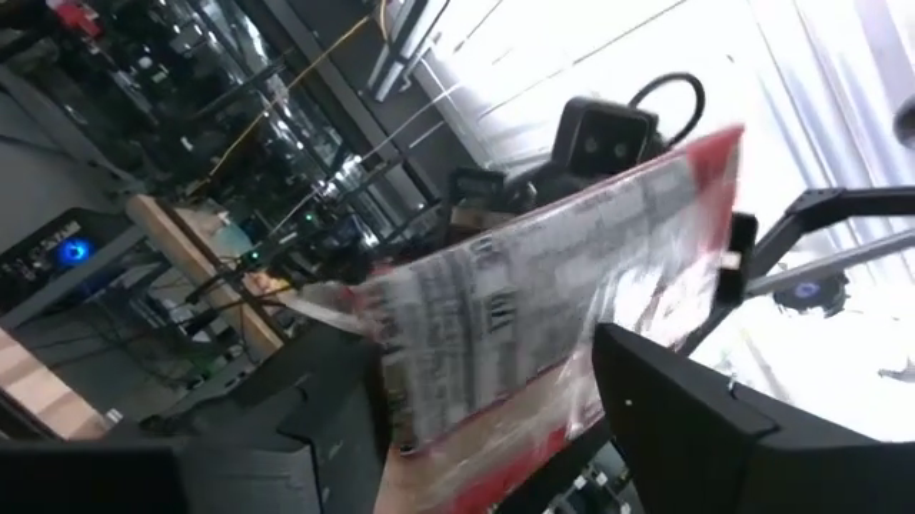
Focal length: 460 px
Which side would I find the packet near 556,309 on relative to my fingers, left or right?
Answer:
It's right for the packet near 556,309.
